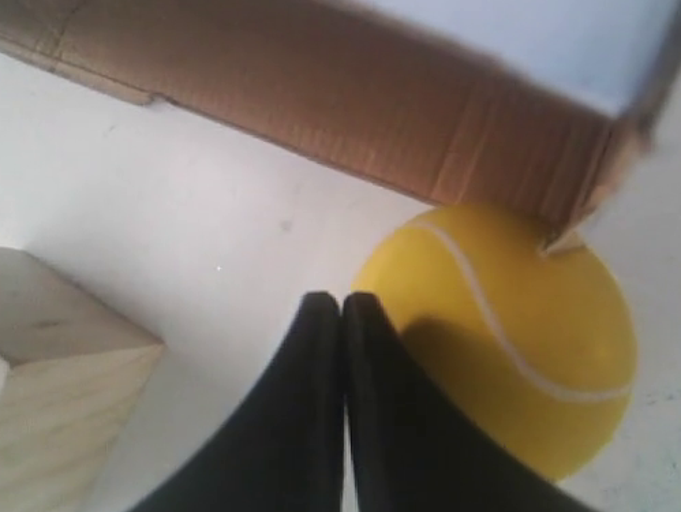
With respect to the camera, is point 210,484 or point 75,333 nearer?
point 210,484

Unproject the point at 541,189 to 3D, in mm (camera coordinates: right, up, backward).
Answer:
(50, 17, -169)

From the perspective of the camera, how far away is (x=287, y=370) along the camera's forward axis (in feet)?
0.307

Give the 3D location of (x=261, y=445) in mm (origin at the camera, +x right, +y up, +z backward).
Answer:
(-9, -21, -77)

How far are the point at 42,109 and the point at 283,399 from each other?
17.3 centimetres

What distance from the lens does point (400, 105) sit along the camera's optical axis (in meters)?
0.181

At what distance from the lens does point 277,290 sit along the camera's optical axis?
0.616 feet

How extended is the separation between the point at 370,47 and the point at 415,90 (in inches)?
0.75

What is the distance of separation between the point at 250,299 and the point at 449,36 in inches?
3.58

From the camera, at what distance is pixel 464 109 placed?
17.6 centimetres

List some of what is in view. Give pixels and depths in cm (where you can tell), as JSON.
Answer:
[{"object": "open cardboard box", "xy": [302, 79], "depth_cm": 19.0}, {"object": "yellow tennis ball", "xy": [512, 331]}]

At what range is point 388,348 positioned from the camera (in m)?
0.099

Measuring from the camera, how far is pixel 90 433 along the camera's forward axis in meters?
0.183

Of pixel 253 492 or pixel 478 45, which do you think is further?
pixel 478 45

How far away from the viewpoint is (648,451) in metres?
0.157

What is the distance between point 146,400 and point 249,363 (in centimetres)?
3.3

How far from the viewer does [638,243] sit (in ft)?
0.531
